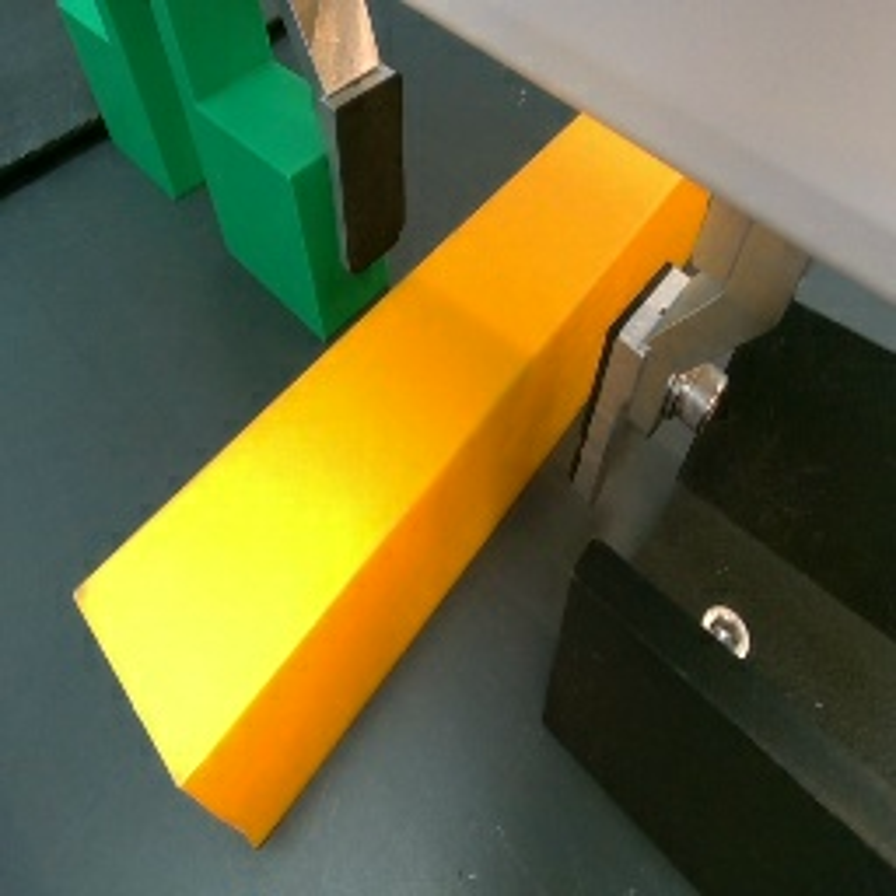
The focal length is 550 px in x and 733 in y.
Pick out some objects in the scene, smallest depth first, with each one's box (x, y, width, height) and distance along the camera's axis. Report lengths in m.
- yellow rectangular block: [77, 119, 630, 725]; 0.092 m
- green block: [154, 0, 234, 340]; 0.155 m
- green block: [60, 0, 143, 196]; 0.195 m

